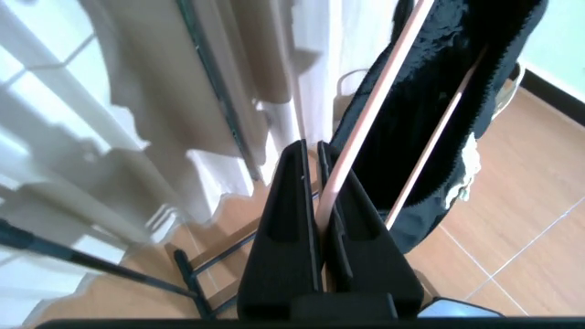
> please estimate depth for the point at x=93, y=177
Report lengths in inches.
31.8 inches
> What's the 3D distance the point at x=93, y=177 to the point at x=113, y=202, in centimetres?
12.1 centimetres
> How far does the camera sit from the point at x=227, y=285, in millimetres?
1102 millimetres
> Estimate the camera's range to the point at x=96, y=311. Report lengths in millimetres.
1099 millimetres
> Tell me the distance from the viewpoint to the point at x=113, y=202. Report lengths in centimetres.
90.0 centimetres
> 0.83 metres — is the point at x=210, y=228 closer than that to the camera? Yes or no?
no
